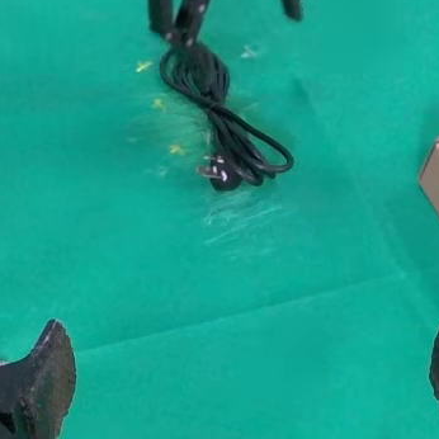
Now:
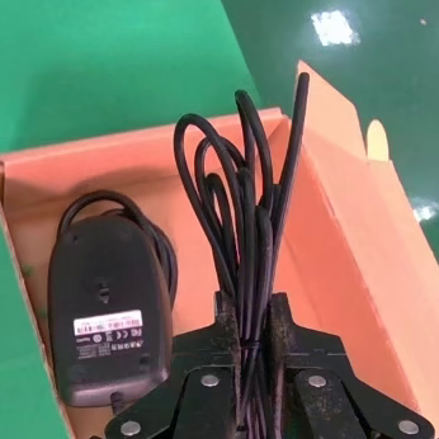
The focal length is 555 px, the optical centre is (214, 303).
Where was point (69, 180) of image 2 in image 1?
out of view
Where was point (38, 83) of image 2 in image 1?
[426, 115]
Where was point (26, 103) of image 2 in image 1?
[422, 127]
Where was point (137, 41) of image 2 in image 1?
out of view
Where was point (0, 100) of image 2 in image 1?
[407, 126]
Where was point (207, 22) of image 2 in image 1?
out of view
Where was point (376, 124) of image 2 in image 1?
out of view
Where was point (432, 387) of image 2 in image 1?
out of view
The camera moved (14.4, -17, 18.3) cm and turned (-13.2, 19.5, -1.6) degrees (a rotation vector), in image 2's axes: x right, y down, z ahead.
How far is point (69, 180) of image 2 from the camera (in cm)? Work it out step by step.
Match in image 1: out of view, so can't triangulate
Depth by eye ≈ 31.0 cm
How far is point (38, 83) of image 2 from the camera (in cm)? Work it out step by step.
Match in image 1: (426, 115)
Lens distortion: small
Corrected for the turn = (426, 115) rotated by (13.2, -19.5, 1.6) degrees = (245, -19)
Shift in x = 245 − 38 = 207 px
Pixels from centre = 245 − 214 = 31 px
Depth = (focal length × move right − pixels from centre × move ahead) / shift = (555 × 14.4 − 31 × 18.3) / 207 = (7992 − 567.3) / 207 = 7424.7 / 207 = 35.9 cm
